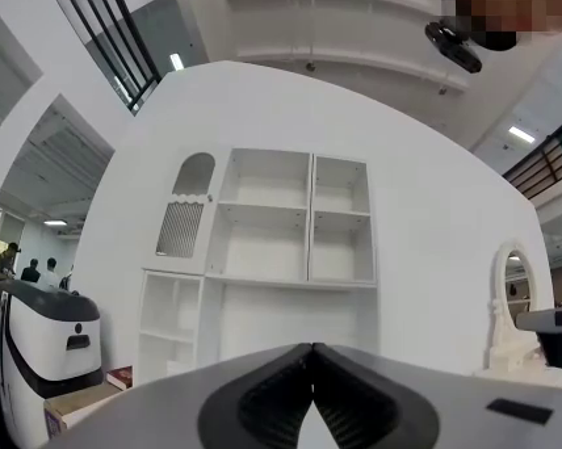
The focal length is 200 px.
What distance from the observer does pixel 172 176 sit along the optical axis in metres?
0.932

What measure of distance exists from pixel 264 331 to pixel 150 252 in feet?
2.112

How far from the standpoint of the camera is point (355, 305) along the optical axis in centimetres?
91.9

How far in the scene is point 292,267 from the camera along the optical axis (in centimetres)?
98.9

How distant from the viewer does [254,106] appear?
1563 millimetres

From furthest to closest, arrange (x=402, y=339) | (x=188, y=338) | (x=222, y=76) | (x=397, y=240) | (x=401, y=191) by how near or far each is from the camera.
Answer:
(x=222, y=76)
(x=401, y=191)
(x=397, y=240)
(x=402, y=339)
(x=188, y=338)

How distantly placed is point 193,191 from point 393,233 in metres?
1.086

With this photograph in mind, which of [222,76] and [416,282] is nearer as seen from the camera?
[416,282]

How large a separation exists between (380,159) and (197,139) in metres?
1.345

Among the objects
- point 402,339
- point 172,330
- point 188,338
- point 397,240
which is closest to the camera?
point 188,338

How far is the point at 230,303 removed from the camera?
97.2 centimetres

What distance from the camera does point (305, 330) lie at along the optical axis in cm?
89.3

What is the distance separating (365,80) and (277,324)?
17.367 feet

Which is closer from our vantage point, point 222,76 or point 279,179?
point 279,179

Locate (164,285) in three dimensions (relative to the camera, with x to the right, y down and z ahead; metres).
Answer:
(-0.561, 0.276, 0.866)

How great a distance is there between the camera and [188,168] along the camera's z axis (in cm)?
96.8

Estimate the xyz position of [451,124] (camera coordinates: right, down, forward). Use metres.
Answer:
(4.630, -3.031, 4.151)

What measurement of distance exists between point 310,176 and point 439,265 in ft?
3.000

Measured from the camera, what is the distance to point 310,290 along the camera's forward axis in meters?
0.968

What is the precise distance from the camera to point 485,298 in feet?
2.669

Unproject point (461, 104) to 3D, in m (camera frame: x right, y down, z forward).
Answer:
(4.519, -3.359, 3.569)

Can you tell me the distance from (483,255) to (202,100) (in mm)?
2608
